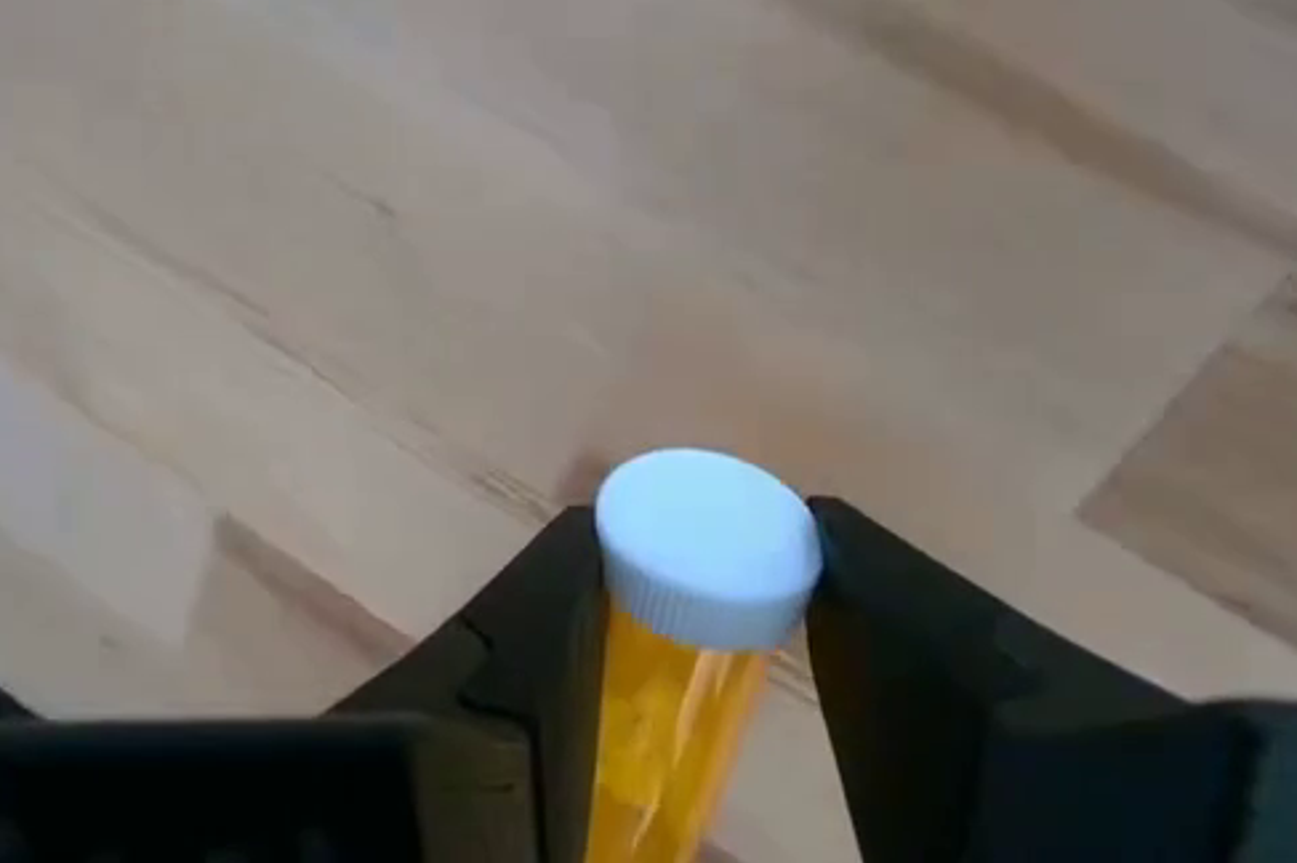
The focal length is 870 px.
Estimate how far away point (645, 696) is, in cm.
9.6
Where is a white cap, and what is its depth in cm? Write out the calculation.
Position in the image: (707, 531)
Opposite edges: (603, 550), (818, 550)
Size in pixels = 818 - 603 = 215 px
Actual size ≈ 2.4 cm
Depth = focal length * actual size / size in pixels = 870 * 2.4 / 215 = 9.7 cm
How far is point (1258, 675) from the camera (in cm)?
11.6
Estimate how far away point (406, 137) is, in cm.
13.1
